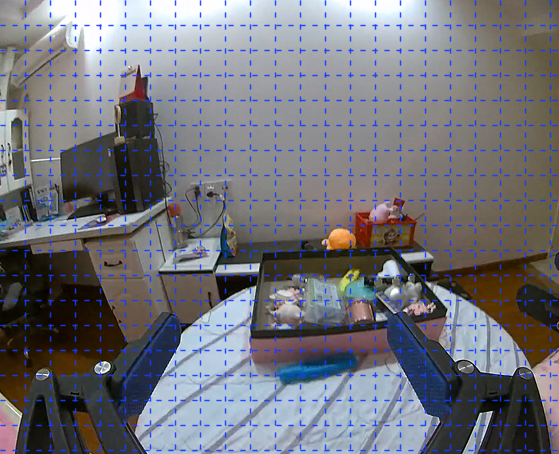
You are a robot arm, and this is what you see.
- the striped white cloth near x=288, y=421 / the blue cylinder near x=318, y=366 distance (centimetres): 8.3
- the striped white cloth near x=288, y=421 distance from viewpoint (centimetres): 20.8
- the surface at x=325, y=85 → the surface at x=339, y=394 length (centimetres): 144.0
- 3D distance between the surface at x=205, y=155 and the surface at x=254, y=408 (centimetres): 134.5
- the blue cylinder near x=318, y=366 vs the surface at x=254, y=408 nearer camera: surface at x=254, y=408
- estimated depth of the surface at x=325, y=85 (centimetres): 124.9
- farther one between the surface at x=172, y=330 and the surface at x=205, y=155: surface at x=205, y=155
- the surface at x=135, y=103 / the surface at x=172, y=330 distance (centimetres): 130.7
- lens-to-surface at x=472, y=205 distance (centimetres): 148.6
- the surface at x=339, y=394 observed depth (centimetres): 23.8
